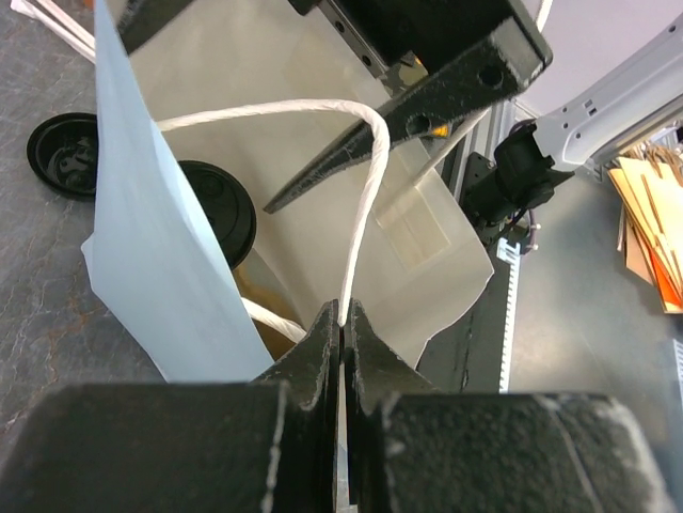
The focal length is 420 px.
1. Point (461, 440) — depth?
A. 31 mm
B. 297 mm
C. 140 mm
D. 66 mm
A.
2. Checking: how far is point (316, 374) from my camera right now?
A. 159 mm
B. 84 mm
B.
3. Point (495, 238) or point (25, 342): which one is farther away from the camera?
A. point (25, 342)
B. point (495, 238)
B.
